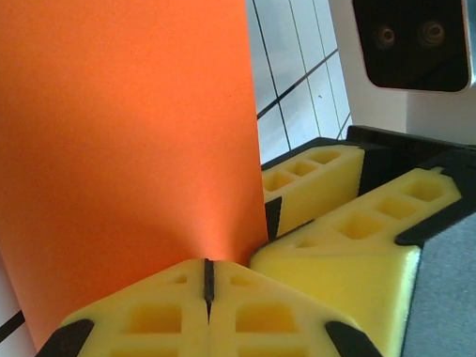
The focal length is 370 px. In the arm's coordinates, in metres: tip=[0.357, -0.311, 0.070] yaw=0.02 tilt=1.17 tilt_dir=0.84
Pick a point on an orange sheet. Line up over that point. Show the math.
Orange sheet: at (99, 95)
Going straight down, the gripper lands at: (58, 271)
Gap right in the picture ≈ -0.034 m (measured in the arm's xy plane; from this camera angle, the point appears right of the landing spot)
Gap up in the picture ≈ 0.040 m
Picture right, in the arm's axes = (cos(yaw), sin(yaw)) = (cos(0.02), sin(0.02)) = (1.000, 0.020)
Picture up, in the arm's axes = (-sin(yaw), cos(yaw)) = (-0.020, 1.000)
Move = gap right × picture right + gap up × picture up = -0.034 × (1.000, 0.020) + 0.040 × (-0.020, 1.000) = (-0.035, 0.039) m
Target = tip + move = (0.357, -0.311) + (-0.035, 0.039) = (0.322, -0.272) m
Length of the move = √((-0.035)² + 0.039²) = 0.052 m
Lined up to begin with (within 0.02 m)? 0.052 ≥ 0.02, so no
